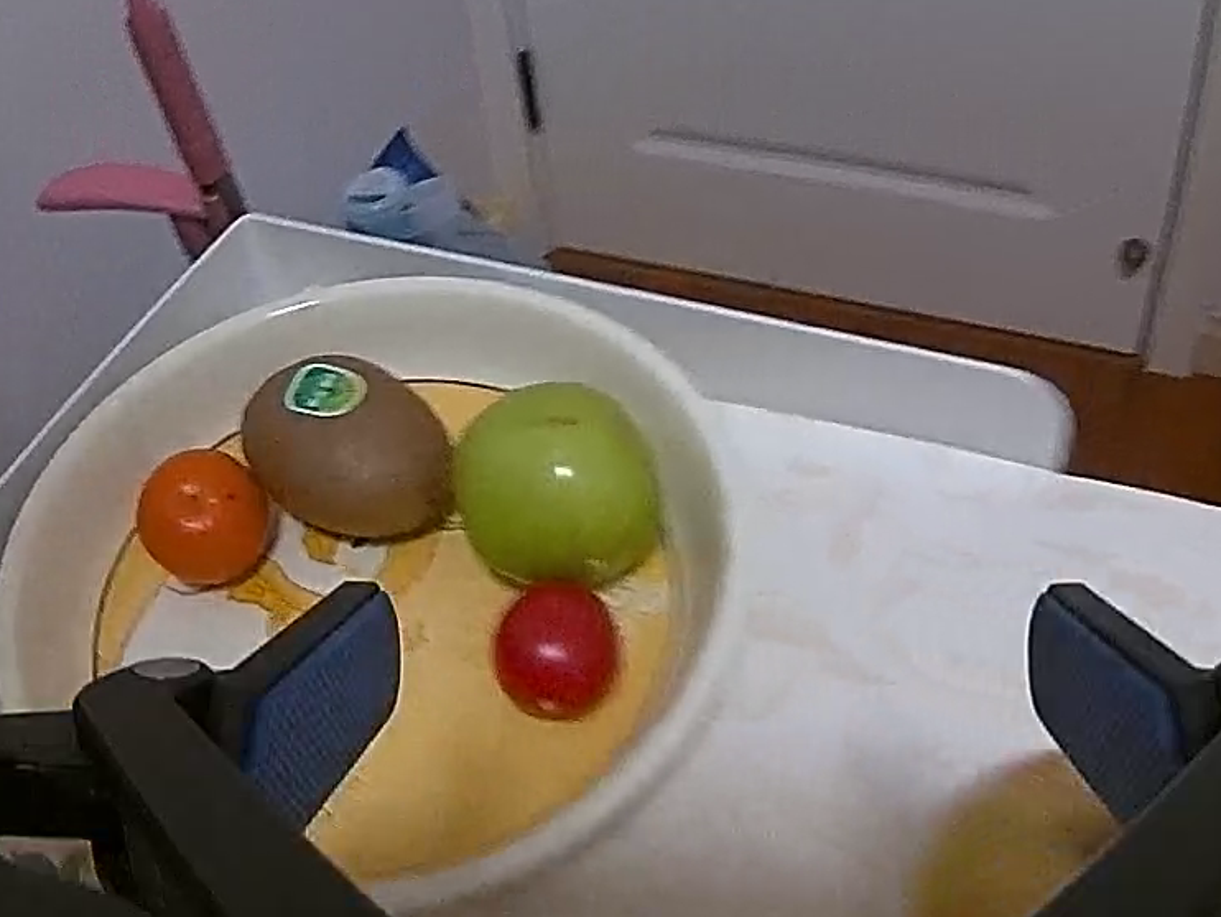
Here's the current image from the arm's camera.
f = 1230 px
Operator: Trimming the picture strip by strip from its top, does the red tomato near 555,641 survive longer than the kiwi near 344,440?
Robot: yes
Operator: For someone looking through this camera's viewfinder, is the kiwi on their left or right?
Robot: left
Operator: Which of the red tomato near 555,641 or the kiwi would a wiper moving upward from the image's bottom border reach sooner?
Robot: the red tomato
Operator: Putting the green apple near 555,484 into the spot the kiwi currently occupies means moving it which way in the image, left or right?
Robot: left
